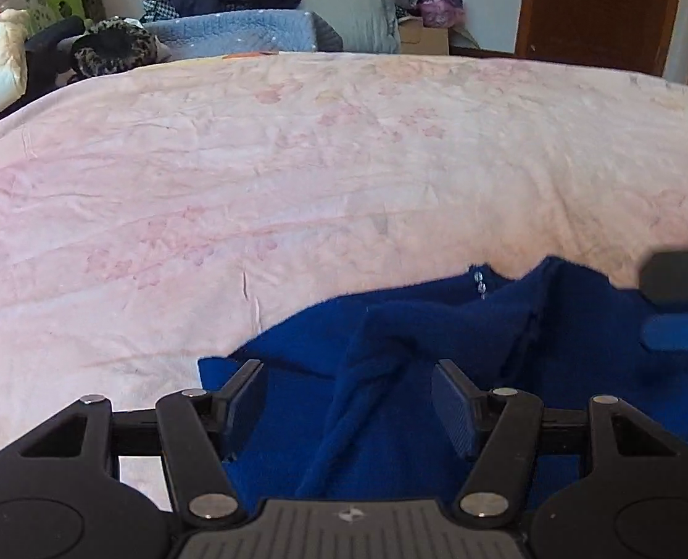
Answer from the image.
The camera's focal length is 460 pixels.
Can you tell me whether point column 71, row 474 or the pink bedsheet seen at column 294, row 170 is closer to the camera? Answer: Point column 71, row 474.
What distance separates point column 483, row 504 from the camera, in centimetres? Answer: Approx. 6.1 centimetres.
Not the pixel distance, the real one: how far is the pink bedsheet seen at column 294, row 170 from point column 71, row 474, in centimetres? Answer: Approx. 33.4 centimetres.
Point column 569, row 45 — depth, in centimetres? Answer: Approx. 198.4 centimetres.
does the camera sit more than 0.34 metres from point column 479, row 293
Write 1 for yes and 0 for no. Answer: 0
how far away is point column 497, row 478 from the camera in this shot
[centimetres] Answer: Approx. 6.6 centimetres.
